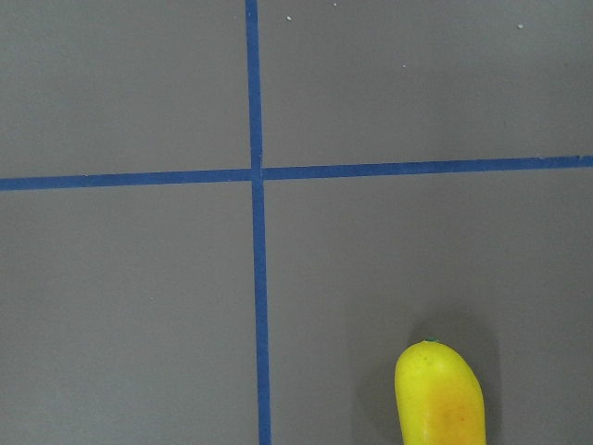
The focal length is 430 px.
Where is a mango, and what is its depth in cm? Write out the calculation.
Position in the image: (439, 400)
Edges: (396, 394), (481, 391)
Span in the image = √((481 - 396)² + (394 - 391)²) = 85 px
True span ≈ 5.9 cm
Depth = focal length · true span / span in the image = 430 · 5.9 / 85 = 29.8 cm
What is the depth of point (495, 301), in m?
0.34
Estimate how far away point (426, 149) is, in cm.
34.3
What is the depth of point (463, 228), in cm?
34.4
